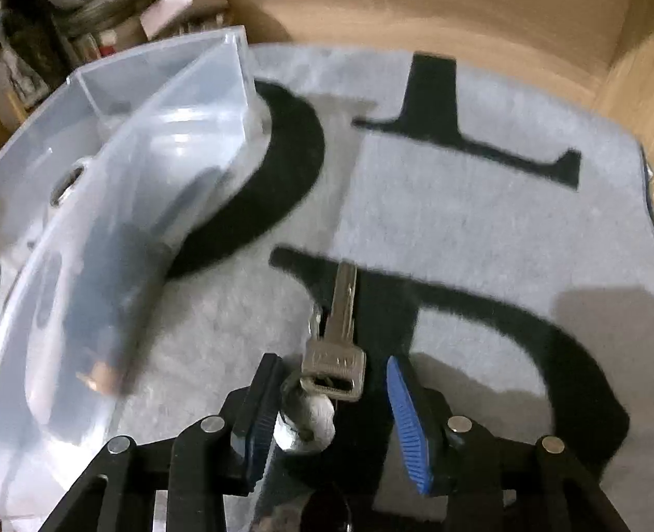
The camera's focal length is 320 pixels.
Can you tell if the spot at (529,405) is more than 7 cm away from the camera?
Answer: Yep.
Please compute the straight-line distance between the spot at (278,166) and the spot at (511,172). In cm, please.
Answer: Around 14.6 cm.
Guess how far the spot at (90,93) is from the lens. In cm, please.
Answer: Around 18.1 cm.
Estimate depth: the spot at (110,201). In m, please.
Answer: Around 0.099 m.
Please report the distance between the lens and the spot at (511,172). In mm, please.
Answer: Around 173 mm.
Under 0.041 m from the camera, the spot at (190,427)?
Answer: Nope.
